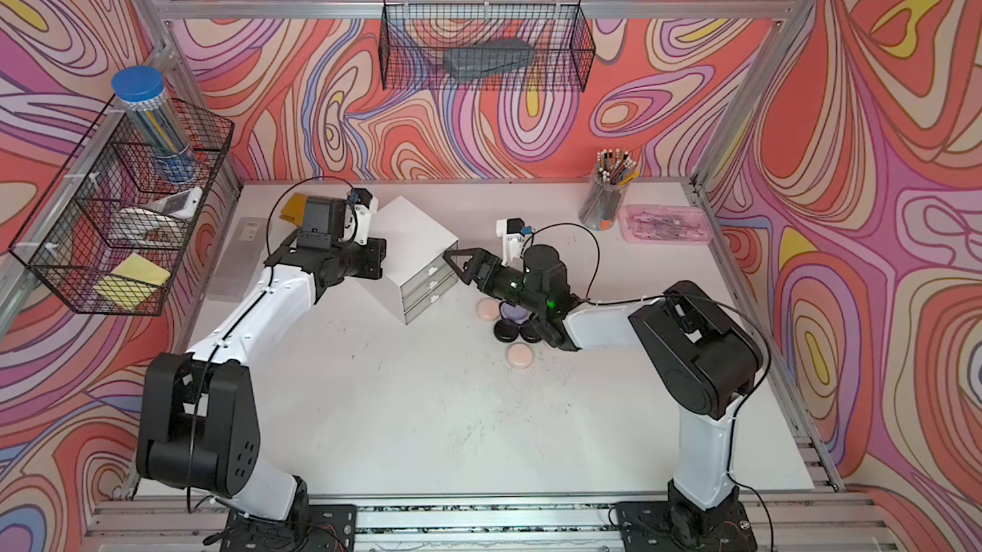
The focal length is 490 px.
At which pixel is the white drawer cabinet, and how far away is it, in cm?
(414, 273), 88.6 cm
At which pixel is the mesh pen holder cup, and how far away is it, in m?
(603, 202), 1.087 m
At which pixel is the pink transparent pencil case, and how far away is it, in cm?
(643, 222), 113.3 cm
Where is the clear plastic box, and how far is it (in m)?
(248, 240), 1.083 m
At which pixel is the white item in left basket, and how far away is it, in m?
(188, 202), 0.741 m
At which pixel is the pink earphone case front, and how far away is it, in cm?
(517, 351), 92.8 cm
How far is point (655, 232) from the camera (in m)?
1.124
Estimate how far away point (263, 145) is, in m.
1.175
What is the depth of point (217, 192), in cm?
119.2
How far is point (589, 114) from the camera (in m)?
1.129
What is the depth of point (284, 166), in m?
1.224
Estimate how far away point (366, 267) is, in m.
0.799
